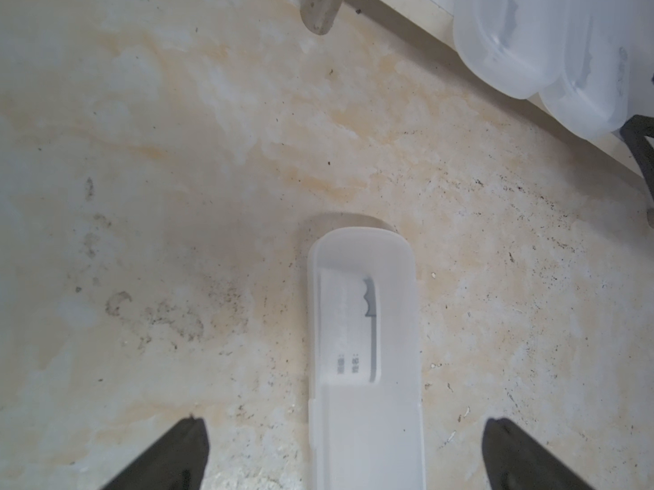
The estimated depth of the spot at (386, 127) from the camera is 22.7 centimetres.
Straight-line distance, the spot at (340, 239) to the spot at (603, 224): 32.4 centimetres.
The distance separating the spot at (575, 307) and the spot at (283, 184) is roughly 30.3 centimetres.
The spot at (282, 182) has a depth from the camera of 19.1 centimetres.
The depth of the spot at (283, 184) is 19.1 centimetres.
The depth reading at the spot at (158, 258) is 16.0 centimetres.
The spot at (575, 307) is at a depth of 28.7 centimetres.
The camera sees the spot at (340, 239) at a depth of 19.0 centimetres.
